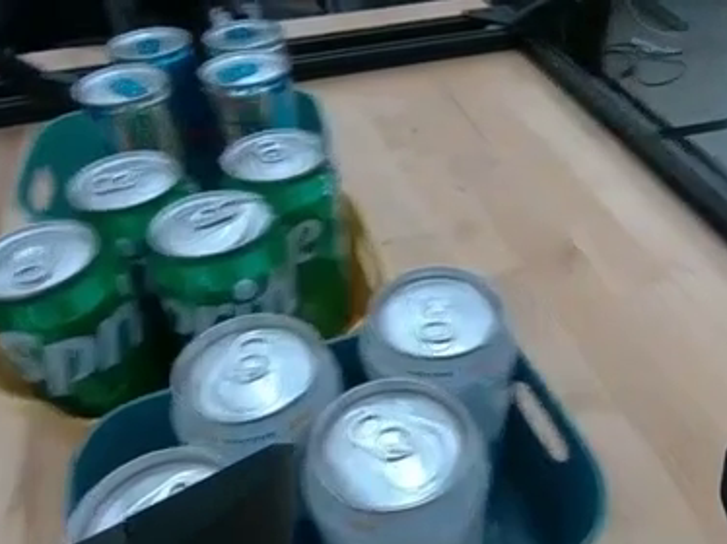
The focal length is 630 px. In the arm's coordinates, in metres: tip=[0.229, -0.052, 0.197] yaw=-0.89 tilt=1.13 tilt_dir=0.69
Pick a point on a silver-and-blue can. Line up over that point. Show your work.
Silver-and-blue can: pixel (243, 76)
Where the gripper would land: below the image
Error right in the image ≈ -0.133 m
Error up in the image ≈ 0.314 m
Image right, in the arm's axes = (cos(yaw), sin(yaw)) = (cos(-0.89), sin(-0.89)) = (0.629, -0.777)
Image up, in the arm's axes = (-sin(yaw), cos(yaw)) = (0.777, 0.629)
Move = error right · image right + error up · image up = -0.133 · (0.629, -0.777) + 0.314 · (0.777, 0.629) = (0.160, 0.301) m
New position = tip + move = (0.229, -0.052) + (0.160, 0.301) = (0.389, 0.249) m
Distance to move = √(0.160² + 0.301²) = 0.341 m
Lined up to begin with (within 0.02 m)? 0.341 ≥ 0.02, so no
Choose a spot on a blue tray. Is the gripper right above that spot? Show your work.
Blue tray: pixel (547, 508)
Where the gripper would land: below the image
Error right in the image ≈ 0.033 m
Error up in the image ≈ 0.097 m
Image right, in the arm's axes = (cos(yaw), sin(yaw)) = (cos(-0.89), sin(-0.89)) = (0.629, -0.777)
Image up, in the arm's axes = (-sin(yaw), cos(yaw)) = (0.777, 0.629)
Move = error right · image right + error up · image up = 0.033 · (0.629, -0.777) + 0.097 · (0.777, 0.629) = (0.096, 0.035) m
New position = tip + move = (0.229, -0.052) + (0.096, 0.035) = (0.325, -0.017) m
Distance to move = √(0.096² + 0.035²) = 0.102 m
Lined up (within 0.02 m)? 0.102 ≥ 0.02, so no
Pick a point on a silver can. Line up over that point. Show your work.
Silver can: pixel (434, 339)
Where the gripper would land: below the image
Error right in the image ≈ -0.018 m
Error up in the image ≈ 0.115 m
Image right, in the arm's axes = (cos(yaw), sin(yaw)) = (cos(-0.89), sin(-0.89)) = (0.629, -0.777)
Image up, in the arm's axes = (-sin(yaw), cos(yaw)) = (0.777, 0.629)
Move = error right · image right + error up · image up = -0.018 · (0.629, -0.777) + 0.115 · (0.777, 0.629) = (0.078, 0.086) m
New position = tip + move = (0.229, -0.052) + (0.078, 0.086) = (0.307, 0.034) m
Distance to move = √(0.078² + 0.086²) = 0.116 m
Lined up to begin with (within 0.02 m)? 0.116 ≥ 0.02, so no
